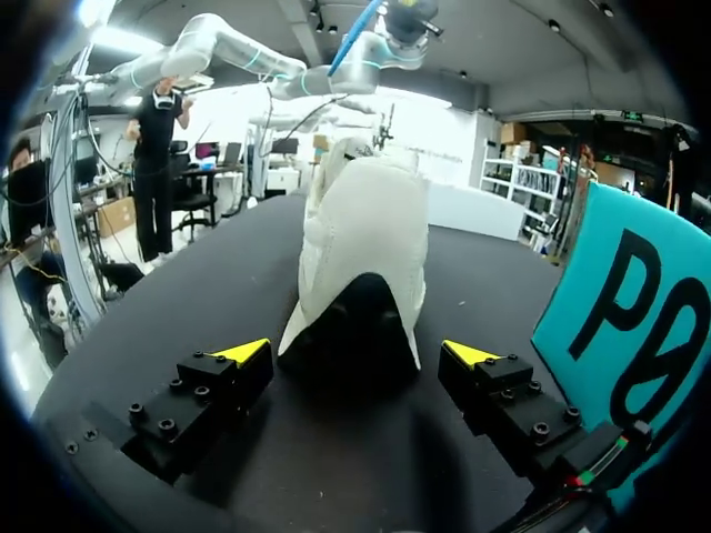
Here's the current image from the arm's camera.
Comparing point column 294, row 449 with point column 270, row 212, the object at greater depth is point column 270, row 212.
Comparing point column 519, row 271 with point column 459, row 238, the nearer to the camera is point column 519, row 271.
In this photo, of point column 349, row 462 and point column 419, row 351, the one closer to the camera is point column 349, row 462.
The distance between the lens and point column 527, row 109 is 2.764 m.
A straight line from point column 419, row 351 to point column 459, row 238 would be 0.358 m long.
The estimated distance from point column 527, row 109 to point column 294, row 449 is 5.041 m.
